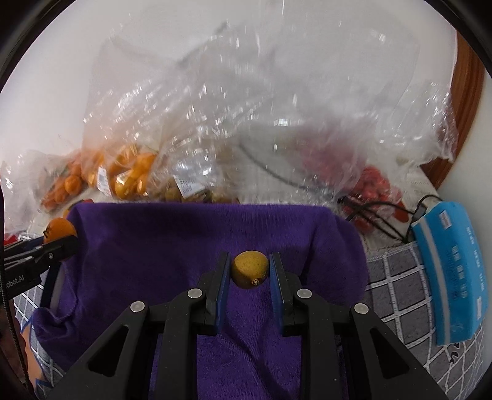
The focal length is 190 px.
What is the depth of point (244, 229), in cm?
17.3
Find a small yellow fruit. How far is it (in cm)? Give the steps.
Pixel: (250, 266)
Edges: (249, 250), (249, 288)
Apparent size = 288 − 250 = 38 px
True size ≈ 2.3 cm
Depth = focal length × true size / apparent size = 190 × 2.3 / 38 = 11.5 cm
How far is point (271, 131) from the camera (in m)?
0.138
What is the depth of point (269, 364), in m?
0.112
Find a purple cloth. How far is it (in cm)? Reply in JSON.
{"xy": [147, 253], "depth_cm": 17.7}
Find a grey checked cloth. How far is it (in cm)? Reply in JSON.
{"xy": [398, 295], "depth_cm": 13.2}
